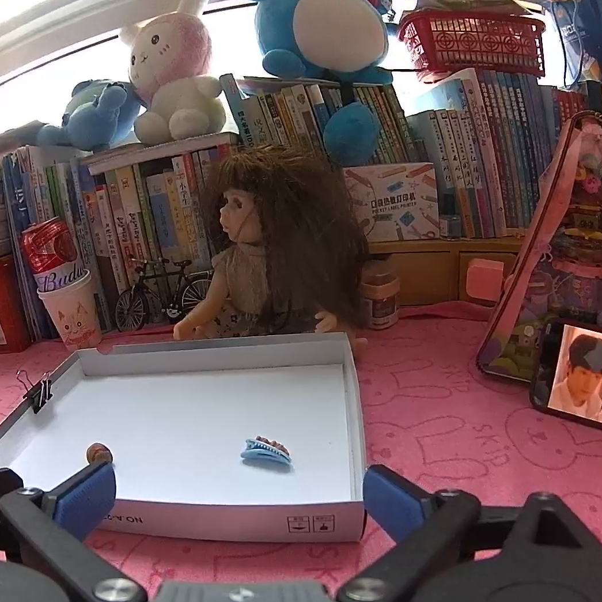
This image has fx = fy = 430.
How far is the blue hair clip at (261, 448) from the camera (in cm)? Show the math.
Real span: about 3.2 cm
Opposite edges: (245, 447), (288, 452)
Span in pixels = sqrt((288 - 245)^2 + (452 - 447)^2) = 43 px
Depth = focal length * real span / span in pixels = 430 * 3.2 / 43 = 32.0 cm
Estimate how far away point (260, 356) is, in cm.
43.1
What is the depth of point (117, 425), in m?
0.379
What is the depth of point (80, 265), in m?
0.532
